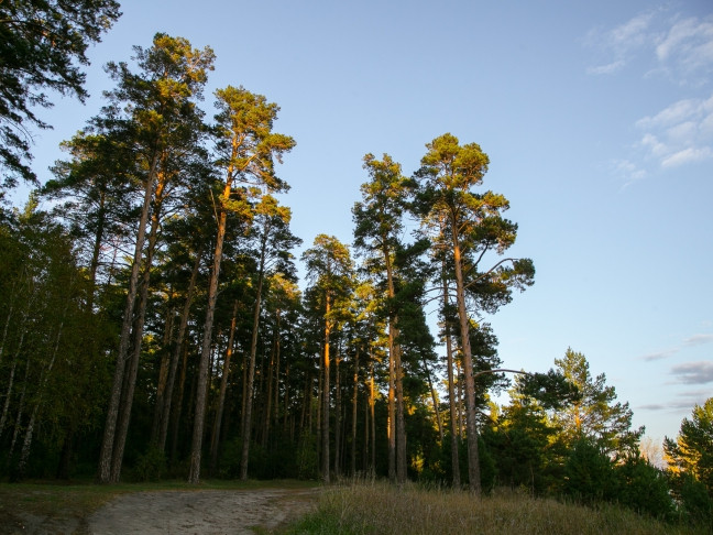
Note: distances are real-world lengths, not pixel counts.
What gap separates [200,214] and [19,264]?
7305 mm

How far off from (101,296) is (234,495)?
10432 mm

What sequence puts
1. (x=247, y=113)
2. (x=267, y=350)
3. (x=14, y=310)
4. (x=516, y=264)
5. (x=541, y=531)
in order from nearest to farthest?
1. (x=541, y=531)
2. (x=14, y=310)
3. (x=516, y=264)
4. (x=247, y=113)
5. (x=267, y=350)

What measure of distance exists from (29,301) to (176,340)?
7.96 m

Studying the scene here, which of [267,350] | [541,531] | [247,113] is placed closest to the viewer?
[541,531]

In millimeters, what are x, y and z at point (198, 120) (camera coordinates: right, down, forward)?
(-6656, -6184, 16388)

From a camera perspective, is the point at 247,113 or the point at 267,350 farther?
the point at 267,350

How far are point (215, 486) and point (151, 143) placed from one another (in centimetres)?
1432

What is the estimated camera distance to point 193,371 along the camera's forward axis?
3441 cm

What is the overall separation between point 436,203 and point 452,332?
674 centimetres

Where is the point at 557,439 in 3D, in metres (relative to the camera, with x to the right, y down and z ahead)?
(18.20, 15.63, 36.10)

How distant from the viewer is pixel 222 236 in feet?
58.7

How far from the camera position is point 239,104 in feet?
61.7

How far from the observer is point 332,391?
137 ft

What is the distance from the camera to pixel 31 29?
34.2 feet

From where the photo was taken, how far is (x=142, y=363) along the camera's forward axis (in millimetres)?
31103

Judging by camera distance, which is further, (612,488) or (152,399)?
(152,399)

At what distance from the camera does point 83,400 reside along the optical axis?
15.0 meters

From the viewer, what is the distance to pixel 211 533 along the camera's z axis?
7776mm

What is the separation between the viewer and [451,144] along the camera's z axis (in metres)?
17.7

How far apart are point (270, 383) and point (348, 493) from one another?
24.6 m

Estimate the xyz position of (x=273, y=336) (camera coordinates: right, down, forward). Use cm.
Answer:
(-723, 595, 3391)

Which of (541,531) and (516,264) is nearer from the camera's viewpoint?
(541,531)
